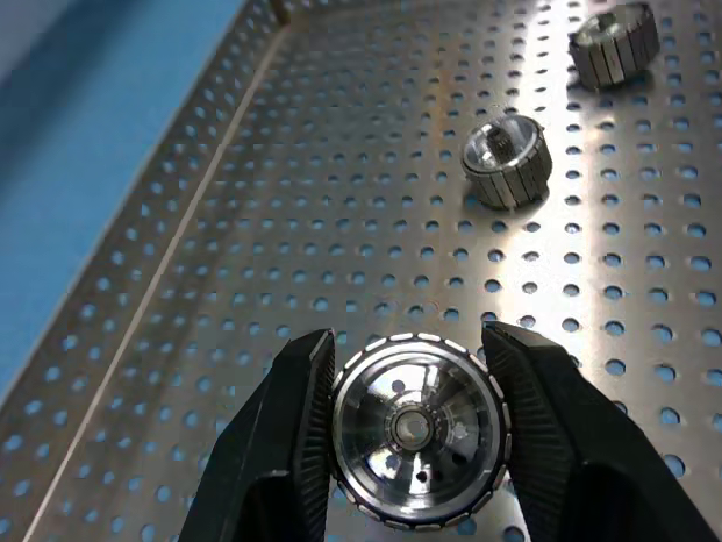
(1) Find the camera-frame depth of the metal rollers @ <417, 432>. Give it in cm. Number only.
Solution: 8.8
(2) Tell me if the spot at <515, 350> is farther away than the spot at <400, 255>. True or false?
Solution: false
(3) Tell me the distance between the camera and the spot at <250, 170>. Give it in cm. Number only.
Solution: 32.1
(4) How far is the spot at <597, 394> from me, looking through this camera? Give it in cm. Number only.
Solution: 7.1
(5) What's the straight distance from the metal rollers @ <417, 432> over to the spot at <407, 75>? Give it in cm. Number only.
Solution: 29.4
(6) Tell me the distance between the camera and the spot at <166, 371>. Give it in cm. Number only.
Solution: 25.1
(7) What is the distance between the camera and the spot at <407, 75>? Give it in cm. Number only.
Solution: 32.7
